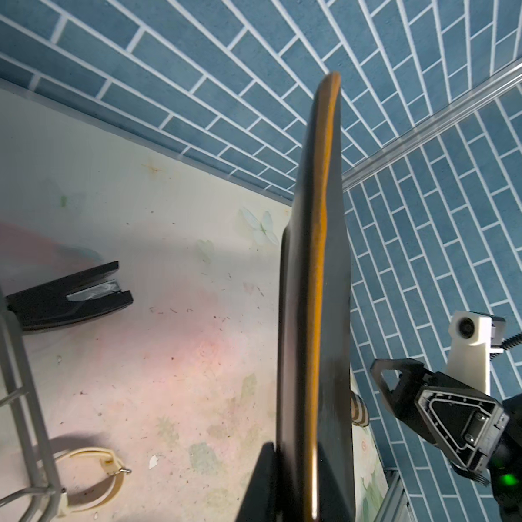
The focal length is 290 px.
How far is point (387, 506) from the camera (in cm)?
65.1
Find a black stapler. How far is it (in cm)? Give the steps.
Position in the image: (82, 296)
Opposite edges: (61, 277), (76, 322)
Span in the image = √((76 - 61)² + (322 - 277)²) = 47 px
Actual span ≈ 4.2 cm
Distance = focal length · actual span / span in the image = 290 · 4.2 / 47 = 25.9 cm
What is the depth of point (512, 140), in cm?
63.2
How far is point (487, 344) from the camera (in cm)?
28.5
